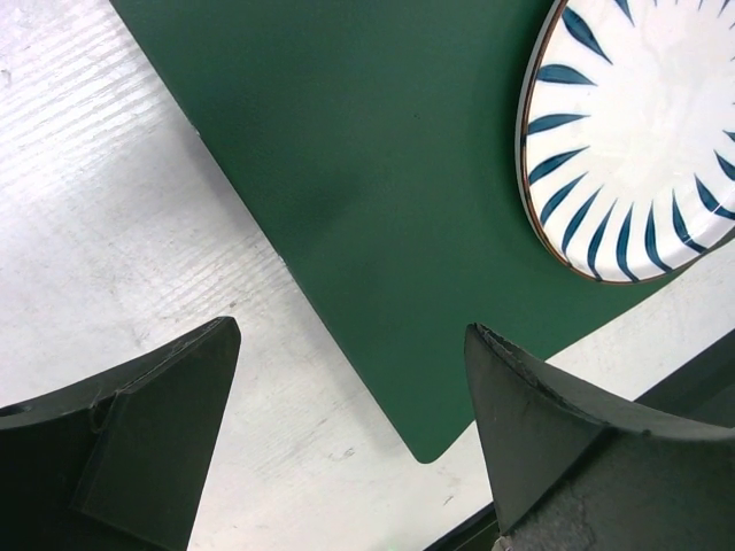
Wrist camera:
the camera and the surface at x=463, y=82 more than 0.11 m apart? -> yes
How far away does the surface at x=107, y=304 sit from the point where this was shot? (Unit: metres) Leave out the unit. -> 0.203
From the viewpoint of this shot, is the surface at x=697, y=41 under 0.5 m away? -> yes
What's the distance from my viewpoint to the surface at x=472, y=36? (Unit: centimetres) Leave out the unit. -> 20.4
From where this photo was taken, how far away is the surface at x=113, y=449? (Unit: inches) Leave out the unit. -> 3.1
